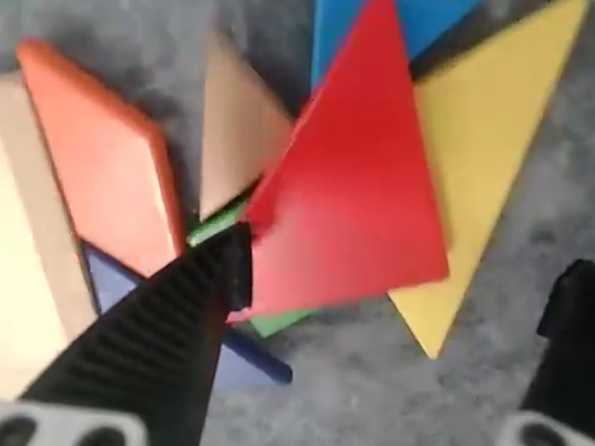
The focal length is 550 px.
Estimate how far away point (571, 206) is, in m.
0.136
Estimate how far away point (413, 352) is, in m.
0.158
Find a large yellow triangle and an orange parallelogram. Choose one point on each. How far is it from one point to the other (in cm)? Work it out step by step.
Large yellow triangle: at (488, 131), depth ≈ 12.2 cm
Orange parallelogram: at (102, 157), depth ≈ 13.4 cm
Gap in the image plane ≈ 9.0 cm
Depth gap = 13.4 − 12.2 = 1.2 cm
Distance = √(gap in the image plane² + depth gap²) = √(9.0² + 1.2²) = 9.1 cm
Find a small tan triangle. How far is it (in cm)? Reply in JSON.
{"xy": [235, 116], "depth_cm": 13.0}
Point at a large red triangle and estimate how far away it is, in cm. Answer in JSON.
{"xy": [351, 180], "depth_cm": 12.4}
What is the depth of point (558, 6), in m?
0.111
